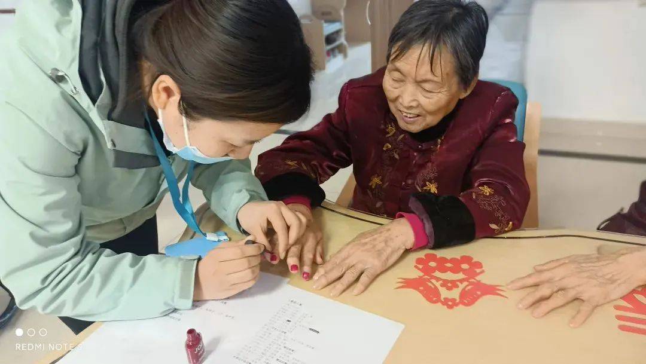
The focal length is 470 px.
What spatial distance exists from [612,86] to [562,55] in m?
0.29

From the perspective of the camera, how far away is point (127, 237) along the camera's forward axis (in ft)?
3.69

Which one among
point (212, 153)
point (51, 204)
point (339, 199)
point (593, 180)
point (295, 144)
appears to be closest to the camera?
point (51, 204)

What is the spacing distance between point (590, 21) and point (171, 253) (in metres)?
2.35

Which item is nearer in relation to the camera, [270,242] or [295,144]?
[270,242]

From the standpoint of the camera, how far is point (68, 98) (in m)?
0.67

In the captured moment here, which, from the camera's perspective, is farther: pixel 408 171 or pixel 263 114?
pixel 408 171

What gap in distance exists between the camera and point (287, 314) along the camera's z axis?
29.1 inches

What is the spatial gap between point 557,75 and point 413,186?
179 cm

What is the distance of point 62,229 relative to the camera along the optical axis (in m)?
0.67

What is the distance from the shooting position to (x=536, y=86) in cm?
257

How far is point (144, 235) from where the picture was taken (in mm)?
1185

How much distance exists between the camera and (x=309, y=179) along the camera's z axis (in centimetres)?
106

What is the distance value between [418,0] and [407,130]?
11.5 inches

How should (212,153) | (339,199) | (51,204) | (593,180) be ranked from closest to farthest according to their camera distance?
(51,204), (212,153), (339,199), (593,180)

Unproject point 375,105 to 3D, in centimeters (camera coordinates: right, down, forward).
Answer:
(13, -19, 117)

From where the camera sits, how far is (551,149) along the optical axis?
2492 millimetres

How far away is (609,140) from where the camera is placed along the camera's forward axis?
2484 mm

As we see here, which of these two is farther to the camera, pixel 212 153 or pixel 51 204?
pixel 212 153

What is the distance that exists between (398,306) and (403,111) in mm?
478

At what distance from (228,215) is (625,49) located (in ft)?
7.42

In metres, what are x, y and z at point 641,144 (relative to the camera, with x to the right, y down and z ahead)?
(1.63, -0.19, 2.41)

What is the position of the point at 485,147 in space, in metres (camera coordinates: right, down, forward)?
(0.38, -0.08, 1.10)
